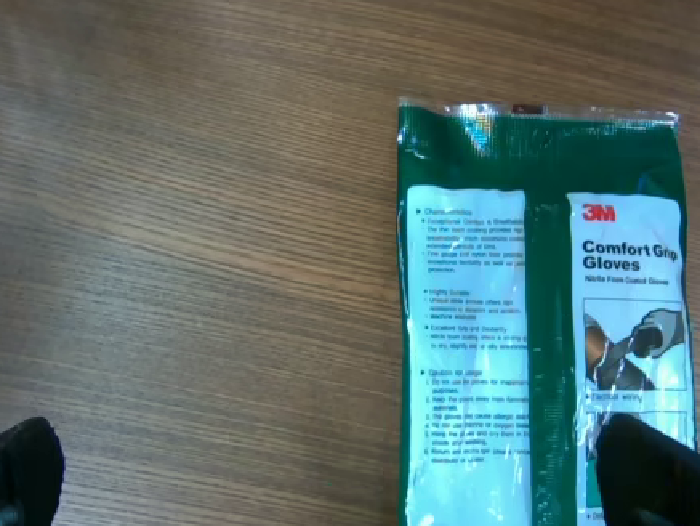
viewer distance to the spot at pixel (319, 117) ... 9.6 inches
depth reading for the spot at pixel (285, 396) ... 8.9 inches
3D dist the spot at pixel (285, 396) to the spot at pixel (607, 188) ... 6.8 inches
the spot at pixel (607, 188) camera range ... 9.5 inches
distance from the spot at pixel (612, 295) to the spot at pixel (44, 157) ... 10.3 inches
